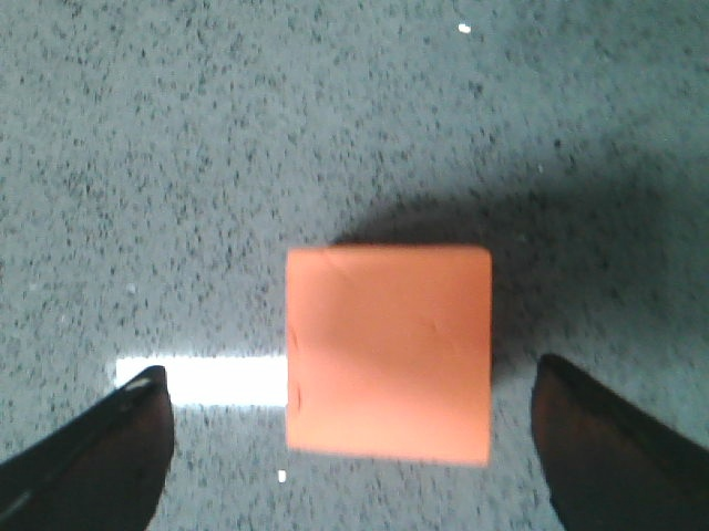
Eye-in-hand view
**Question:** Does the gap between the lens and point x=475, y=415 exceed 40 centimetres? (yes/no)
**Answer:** no

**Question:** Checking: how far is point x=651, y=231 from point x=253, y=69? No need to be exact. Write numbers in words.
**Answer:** seventeen centimetres

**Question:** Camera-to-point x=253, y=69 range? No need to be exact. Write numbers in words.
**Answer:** twenty-three centimetres

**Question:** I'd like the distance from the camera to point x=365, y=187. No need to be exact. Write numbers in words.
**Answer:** twenty-two centimetres

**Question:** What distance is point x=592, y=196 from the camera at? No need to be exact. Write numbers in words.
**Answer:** twenty-one centimetres

